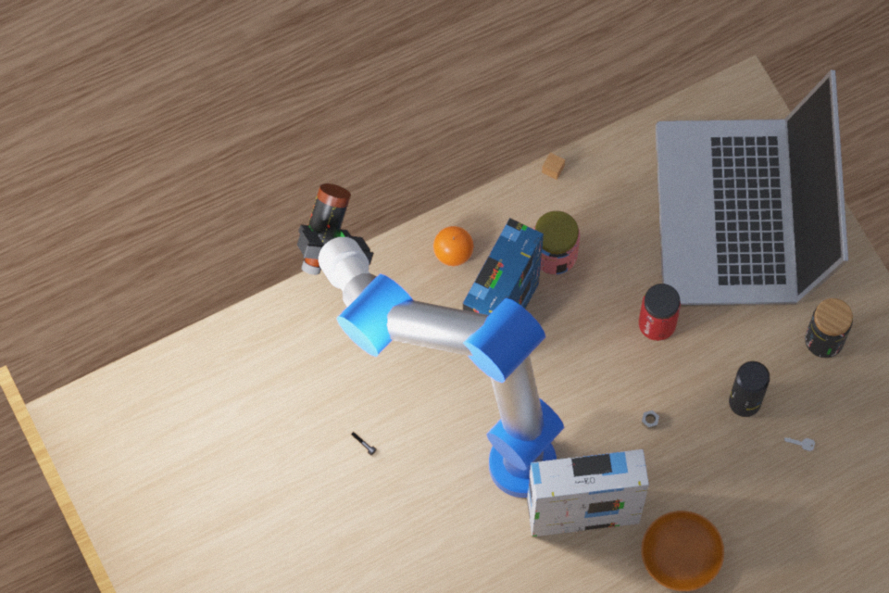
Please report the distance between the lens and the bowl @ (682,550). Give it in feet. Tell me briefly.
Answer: I'd say 14.4 ft.
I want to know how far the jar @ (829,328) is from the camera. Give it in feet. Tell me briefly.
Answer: I'd estimate 14.4 ft.
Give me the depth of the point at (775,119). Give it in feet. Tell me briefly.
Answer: About 15.2 ft.
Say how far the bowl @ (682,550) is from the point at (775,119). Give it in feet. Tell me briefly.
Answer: Estimated: 2.5 ft.
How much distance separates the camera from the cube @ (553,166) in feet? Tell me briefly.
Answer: That's 15.0 ft.
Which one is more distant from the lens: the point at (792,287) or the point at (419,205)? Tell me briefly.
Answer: I think the point at (419,205).
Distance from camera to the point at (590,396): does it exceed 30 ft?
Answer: Nope.
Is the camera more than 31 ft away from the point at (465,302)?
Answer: Nope.
